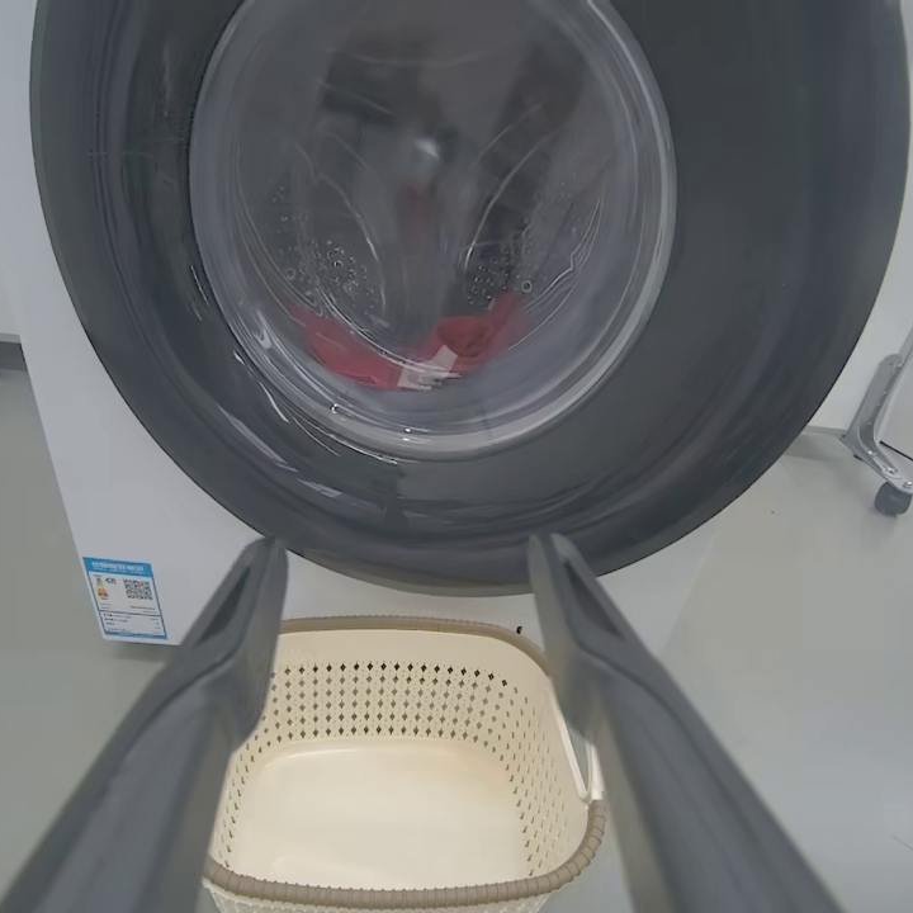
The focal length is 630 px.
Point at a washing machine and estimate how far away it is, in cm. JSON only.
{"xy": [444, 249], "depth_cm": 47.0}
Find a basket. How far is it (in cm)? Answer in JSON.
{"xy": [411, 803], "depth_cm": 50.3}
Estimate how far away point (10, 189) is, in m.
0.394
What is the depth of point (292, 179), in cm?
43.4
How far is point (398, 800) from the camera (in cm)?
50.4
